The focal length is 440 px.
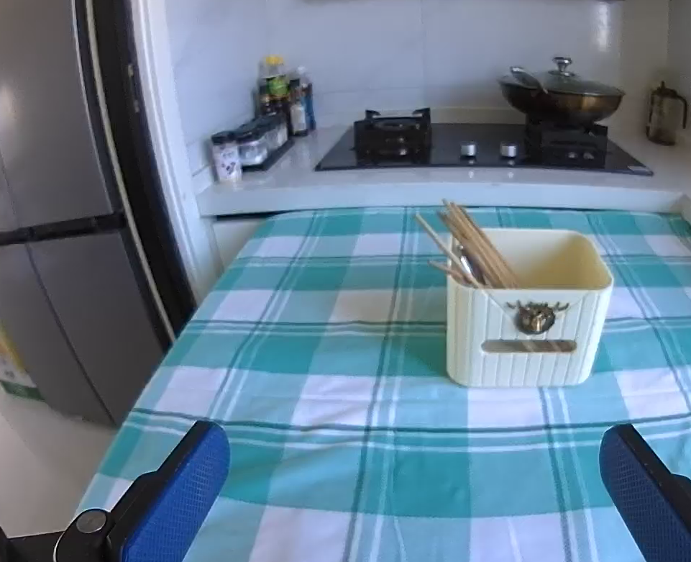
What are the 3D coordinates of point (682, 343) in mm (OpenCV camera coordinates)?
(419, 76, 437)

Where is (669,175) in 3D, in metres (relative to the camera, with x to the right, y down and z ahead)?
(0.717, -0.252, 0.787)

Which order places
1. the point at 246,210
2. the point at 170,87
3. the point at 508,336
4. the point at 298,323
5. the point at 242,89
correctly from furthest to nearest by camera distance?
the point at 242,89, the point at 246,210, the point at 170,87, the point at 298,323, the point at 508,336

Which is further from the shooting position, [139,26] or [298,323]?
[139,26]

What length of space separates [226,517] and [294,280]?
0.392m

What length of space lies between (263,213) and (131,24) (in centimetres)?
49.3

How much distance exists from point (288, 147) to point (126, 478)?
0.966 metres

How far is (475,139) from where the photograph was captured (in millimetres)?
1052

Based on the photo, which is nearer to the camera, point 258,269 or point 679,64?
point 258,269

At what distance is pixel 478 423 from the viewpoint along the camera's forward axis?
0.403 metres

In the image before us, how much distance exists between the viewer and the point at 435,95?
126.0cm

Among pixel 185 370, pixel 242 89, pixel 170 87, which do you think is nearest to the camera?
pixel 185 370

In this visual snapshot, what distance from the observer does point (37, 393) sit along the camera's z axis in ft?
5.164

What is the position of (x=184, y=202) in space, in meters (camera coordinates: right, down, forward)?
(-0.343, -0.165, 0.886)

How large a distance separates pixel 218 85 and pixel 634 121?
1.236 m

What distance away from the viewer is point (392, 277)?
65.4 centimetres

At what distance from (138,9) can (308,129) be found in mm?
700

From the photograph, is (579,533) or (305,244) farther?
(305,244)

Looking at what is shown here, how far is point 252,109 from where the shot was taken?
117.2 cm

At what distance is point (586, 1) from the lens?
0.990 metres

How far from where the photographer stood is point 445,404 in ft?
1.414

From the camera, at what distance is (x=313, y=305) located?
616 millimetres

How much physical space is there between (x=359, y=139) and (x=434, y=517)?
0.881m
